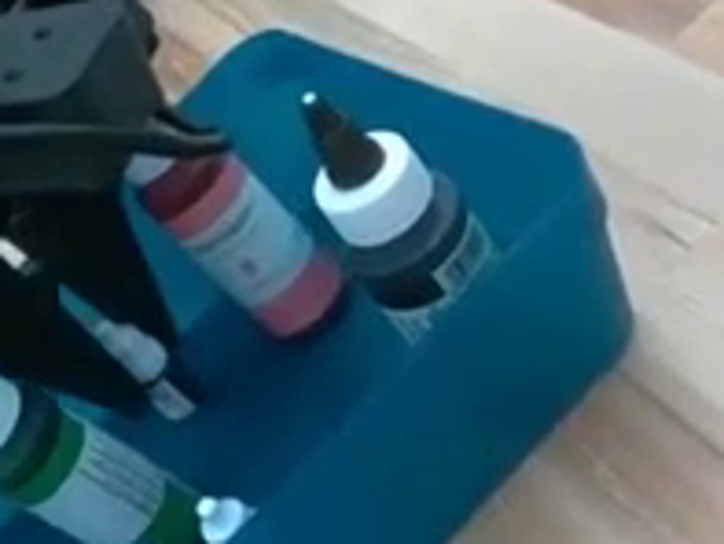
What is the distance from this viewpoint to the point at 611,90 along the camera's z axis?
43.8 cm

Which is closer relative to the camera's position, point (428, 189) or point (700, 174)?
point (428, 189)

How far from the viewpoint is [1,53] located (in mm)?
339

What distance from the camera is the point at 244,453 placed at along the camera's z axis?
41.0 cm

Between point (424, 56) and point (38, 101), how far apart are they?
8.99 inches

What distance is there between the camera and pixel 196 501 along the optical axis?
39.2cm

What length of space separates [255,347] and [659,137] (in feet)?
0.518

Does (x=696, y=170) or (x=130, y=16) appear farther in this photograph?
(x=696, y=170)

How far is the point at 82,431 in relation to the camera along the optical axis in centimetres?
35.6

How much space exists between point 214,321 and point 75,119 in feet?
0.524

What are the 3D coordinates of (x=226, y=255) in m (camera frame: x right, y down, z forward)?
(-0.047, -0.005, 0.406)

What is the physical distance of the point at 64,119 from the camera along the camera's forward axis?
1.045 feet

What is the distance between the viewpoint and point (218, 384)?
44.1 centimetres

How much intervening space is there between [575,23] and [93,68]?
0.214m

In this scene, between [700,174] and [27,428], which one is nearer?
[27,428]

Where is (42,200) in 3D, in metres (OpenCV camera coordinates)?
(-0.106, -0.023, 0.392)

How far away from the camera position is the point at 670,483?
0.322 metres

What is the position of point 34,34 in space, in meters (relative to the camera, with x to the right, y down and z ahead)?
(-0.095, -0.068, 0.346)

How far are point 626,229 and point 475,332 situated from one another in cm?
9.6

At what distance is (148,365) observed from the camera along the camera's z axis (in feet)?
1.363

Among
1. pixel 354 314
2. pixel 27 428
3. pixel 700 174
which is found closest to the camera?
pixel 27 428

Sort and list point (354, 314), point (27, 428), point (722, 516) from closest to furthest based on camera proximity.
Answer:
point (722, 516), point (27, 428), point (354, 314)

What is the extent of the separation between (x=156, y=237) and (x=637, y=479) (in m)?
0.229
